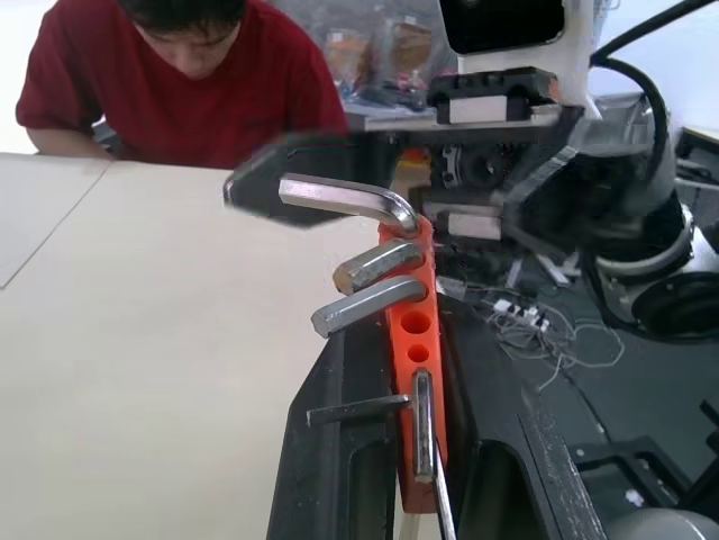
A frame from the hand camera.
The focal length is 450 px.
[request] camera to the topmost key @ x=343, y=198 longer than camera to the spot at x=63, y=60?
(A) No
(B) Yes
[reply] (A)
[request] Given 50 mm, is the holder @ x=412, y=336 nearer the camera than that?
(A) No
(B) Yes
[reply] (A)
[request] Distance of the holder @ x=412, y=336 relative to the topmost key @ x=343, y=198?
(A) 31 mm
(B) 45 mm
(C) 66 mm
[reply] (A)
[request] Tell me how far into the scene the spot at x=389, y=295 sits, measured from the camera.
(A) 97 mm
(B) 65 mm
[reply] (B)
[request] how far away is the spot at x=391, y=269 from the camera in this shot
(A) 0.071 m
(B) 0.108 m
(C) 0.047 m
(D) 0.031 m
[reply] (A)
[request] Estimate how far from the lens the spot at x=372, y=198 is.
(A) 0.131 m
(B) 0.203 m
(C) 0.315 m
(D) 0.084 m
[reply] (D)
